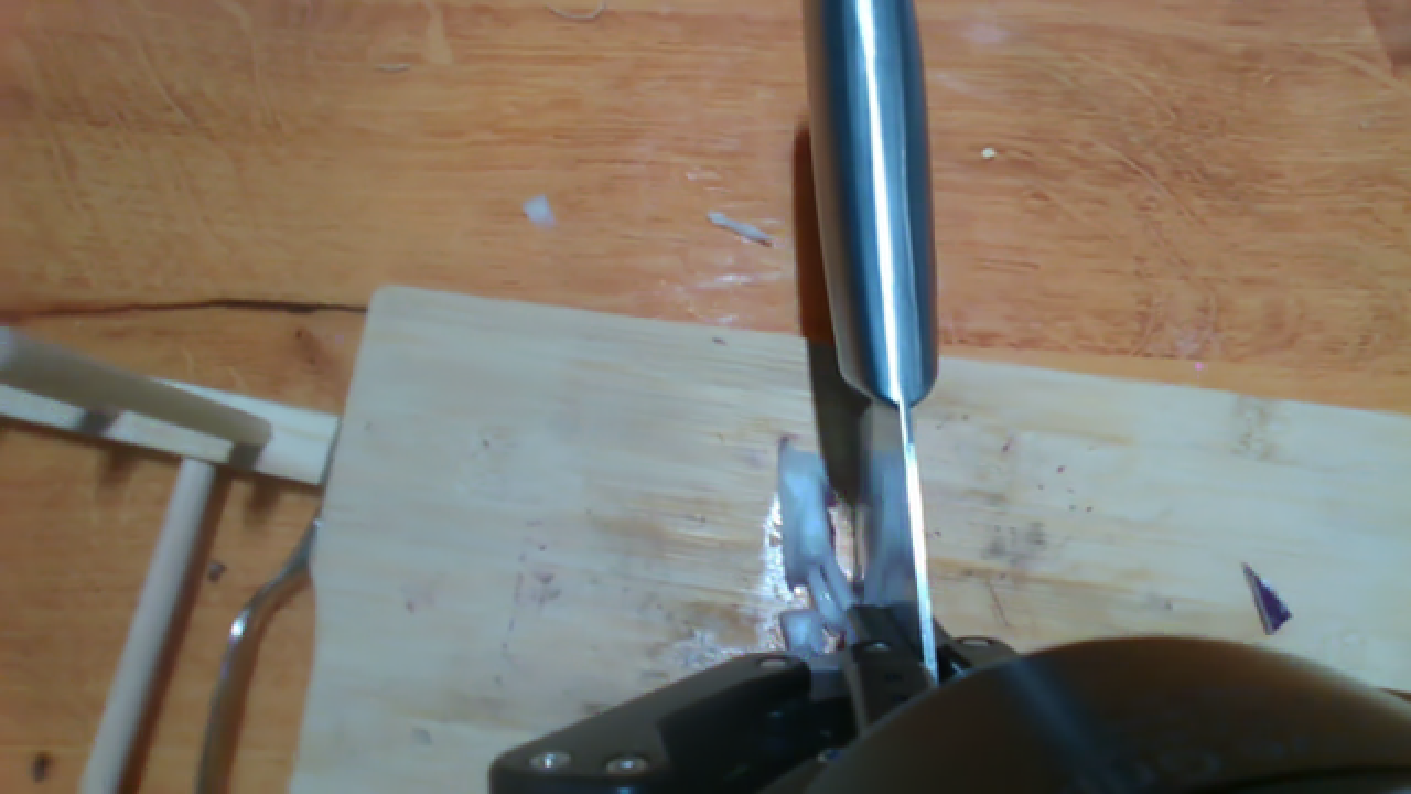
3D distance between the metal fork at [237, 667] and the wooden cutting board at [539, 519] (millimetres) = 96
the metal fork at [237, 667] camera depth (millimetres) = 276
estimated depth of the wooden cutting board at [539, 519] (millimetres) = 262
